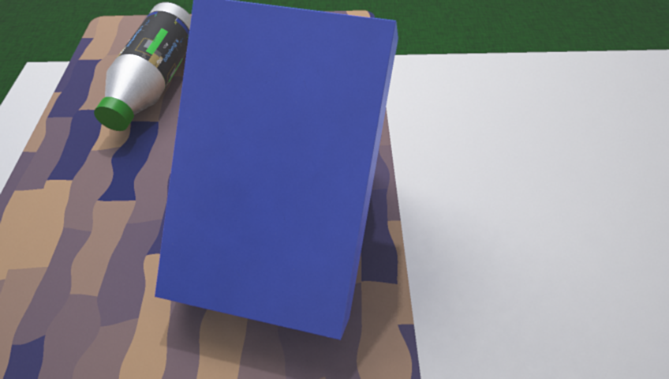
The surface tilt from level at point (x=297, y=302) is 42 deg.
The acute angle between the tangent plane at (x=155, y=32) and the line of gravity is 71 deg.
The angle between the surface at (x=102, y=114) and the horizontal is 90 deg.
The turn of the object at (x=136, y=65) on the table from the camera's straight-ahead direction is 11 deg.
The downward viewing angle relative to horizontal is 53 deg.
